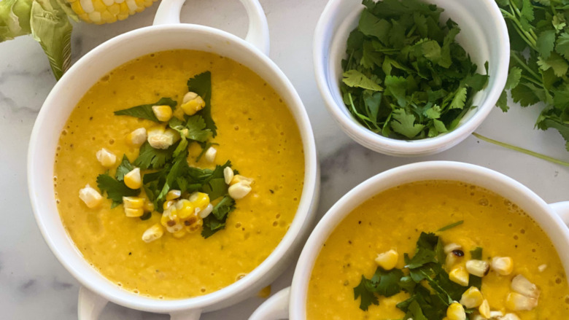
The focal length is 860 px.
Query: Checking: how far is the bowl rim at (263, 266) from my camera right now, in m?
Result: 0.34
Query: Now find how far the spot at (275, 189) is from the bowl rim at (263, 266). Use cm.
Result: 3
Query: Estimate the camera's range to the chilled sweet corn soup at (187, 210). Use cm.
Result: 35
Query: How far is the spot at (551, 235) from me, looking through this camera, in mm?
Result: 336
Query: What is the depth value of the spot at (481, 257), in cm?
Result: 34
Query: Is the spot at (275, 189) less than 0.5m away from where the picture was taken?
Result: yes
